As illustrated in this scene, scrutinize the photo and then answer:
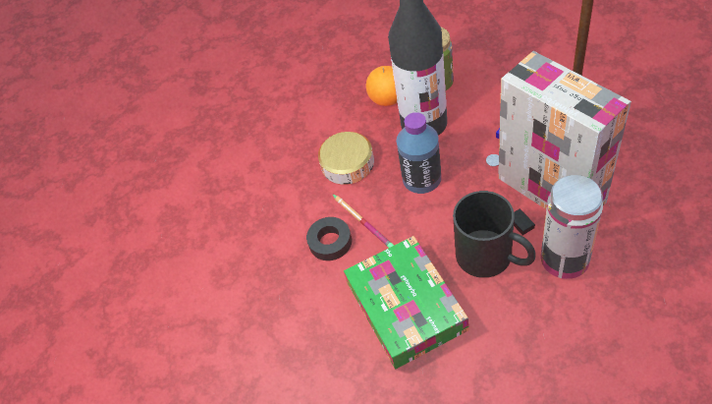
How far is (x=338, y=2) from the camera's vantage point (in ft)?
4.389

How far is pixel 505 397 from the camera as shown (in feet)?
2.774

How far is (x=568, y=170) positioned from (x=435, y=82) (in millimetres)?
240

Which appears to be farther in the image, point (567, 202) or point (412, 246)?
point (412, 246)

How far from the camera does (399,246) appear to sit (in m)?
0.950

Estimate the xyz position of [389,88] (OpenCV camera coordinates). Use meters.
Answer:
(0.054, -0.182, 1.112)

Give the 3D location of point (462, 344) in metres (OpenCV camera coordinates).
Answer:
(0.137, 0.184, 0.894)

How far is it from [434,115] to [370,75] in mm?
139

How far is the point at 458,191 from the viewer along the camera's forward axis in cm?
103.6

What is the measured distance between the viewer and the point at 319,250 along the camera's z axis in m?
0.988

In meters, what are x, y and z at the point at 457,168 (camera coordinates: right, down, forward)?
(0.156, -0.051, 1.061)

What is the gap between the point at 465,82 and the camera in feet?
3.820

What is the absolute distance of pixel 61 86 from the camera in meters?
1.315

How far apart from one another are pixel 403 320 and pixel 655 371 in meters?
0.311

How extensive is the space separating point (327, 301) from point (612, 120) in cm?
43.9

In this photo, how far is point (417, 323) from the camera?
0.878 metres

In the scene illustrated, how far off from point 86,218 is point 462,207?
23.79 inches

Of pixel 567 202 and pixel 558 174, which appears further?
pixel 558 174

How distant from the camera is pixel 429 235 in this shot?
3.273ft

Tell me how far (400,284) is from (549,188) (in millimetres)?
247
